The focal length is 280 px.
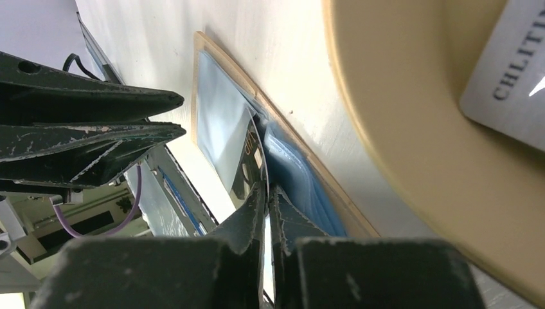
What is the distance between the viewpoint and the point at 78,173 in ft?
0.579

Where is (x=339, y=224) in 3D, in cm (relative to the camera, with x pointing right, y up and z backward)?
(3.0, -3.0, -12.0)

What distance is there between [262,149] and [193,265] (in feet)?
0.376

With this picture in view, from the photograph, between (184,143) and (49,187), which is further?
(184,143)

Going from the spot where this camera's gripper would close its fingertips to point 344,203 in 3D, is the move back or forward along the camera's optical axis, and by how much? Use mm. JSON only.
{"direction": "back", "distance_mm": 36}

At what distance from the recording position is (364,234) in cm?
11.1

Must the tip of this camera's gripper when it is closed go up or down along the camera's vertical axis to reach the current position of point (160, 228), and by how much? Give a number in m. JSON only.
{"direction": "down", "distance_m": 0.148}

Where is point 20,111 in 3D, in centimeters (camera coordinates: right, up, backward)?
(-14.8, 2.6, -16.3)

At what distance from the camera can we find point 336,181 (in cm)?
11.7

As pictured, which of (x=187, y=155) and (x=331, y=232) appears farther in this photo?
(x=187, y=155)

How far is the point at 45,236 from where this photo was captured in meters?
4.654

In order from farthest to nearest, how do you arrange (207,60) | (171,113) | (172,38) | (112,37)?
(112,37)
(171,113)
(172,38)
(207,60)

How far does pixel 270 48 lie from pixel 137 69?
0.866 ft

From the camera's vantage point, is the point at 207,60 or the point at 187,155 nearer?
the point at 207,60

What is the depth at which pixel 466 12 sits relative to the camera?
6.2cm

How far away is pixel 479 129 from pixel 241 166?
13.0 centimetres

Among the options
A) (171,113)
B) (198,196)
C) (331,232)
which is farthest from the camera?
(198,196)

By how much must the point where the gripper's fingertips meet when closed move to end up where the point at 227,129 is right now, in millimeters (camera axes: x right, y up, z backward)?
(-26, 33, -27)

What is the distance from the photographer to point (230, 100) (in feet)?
0.533

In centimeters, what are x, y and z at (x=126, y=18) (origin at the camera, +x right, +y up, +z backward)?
(-15.3, 14.5, -29.3)

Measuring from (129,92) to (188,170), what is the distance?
0.139m

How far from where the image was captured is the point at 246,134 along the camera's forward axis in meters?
0.159

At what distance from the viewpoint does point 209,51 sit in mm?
166

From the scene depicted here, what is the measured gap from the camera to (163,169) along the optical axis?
0.385 meters

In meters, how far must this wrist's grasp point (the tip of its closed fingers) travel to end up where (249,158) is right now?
0.023

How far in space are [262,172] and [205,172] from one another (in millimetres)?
117

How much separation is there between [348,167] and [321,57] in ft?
0.142
